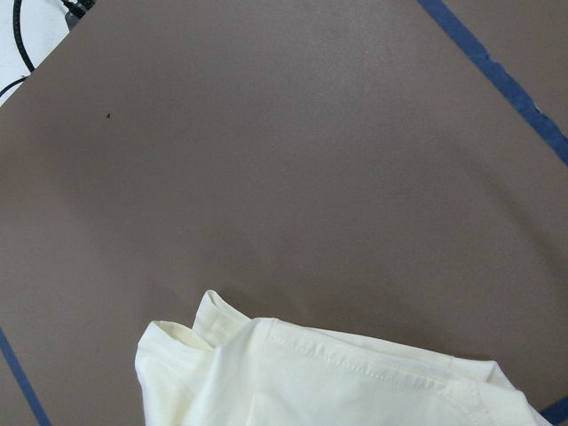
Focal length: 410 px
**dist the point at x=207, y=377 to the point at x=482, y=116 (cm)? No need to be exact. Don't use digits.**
twenty-three centimetres

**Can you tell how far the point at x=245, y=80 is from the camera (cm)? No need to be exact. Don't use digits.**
twenty-eight centimetres

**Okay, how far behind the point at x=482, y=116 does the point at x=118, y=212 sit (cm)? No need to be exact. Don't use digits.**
seven centimetres

